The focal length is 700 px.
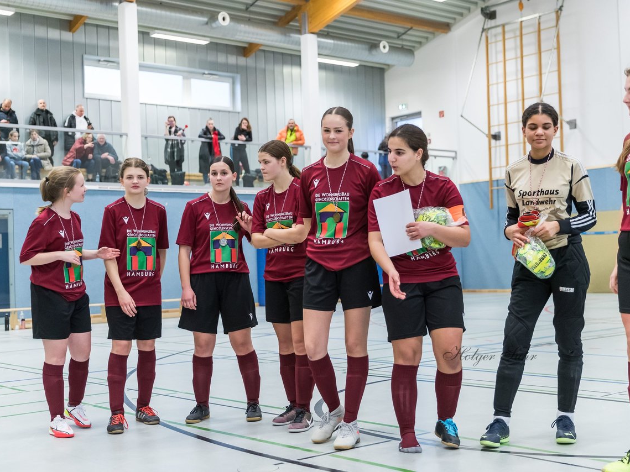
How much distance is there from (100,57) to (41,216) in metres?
14.4

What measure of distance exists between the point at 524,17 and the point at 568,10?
1144 mm

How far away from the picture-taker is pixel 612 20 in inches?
651

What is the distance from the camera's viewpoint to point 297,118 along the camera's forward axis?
21014 mm

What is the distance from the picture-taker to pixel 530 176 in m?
3.75

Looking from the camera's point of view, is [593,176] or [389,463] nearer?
[389,463]

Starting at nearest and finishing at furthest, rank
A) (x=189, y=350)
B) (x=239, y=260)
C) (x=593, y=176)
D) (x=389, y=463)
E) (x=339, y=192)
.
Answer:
1. (x=389, y=463)
2. (x=339, y=192)
3. (x=239, y=260)
4. (x=189, y=350)
5. (x=593, y=176)

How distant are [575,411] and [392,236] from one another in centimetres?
175

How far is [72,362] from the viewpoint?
4.39 metres

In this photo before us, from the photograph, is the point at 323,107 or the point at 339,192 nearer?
the point at 339,192

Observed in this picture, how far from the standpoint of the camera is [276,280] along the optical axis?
424 cm

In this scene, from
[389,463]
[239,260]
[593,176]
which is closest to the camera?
[389,463]

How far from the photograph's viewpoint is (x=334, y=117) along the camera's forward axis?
3758mm

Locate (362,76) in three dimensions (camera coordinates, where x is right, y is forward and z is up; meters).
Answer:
(1.49, 22.18, 5.04)

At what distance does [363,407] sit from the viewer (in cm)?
454

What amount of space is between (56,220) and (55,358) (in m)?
0.84

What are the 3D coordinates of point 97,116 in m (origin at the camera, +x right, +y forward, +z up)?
(-5.40, 17.35, 2.97)

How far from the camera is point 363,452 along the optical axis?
3425 millimetres

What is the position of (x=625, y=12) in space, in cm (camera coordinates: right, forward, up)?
(715, 1617, 515)

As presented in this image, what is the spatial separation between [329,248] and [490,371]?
108 inches

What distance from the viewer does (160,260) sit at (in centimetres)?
456

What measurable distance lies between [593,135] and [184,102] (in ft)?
34.4

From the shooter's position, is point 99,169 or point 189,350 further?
point 99,169
